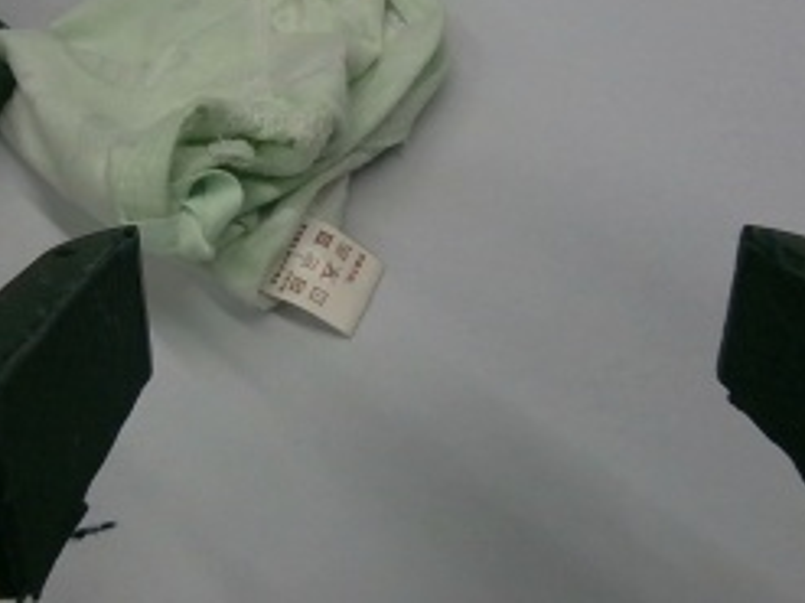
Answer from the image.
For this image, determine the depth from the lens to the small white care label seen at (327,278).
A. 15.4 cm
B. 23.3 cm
A.

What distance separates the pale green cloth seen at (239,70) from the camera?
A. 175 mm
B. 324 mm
A.

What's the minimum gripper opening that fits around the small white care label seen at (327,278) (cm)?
2.0 cm

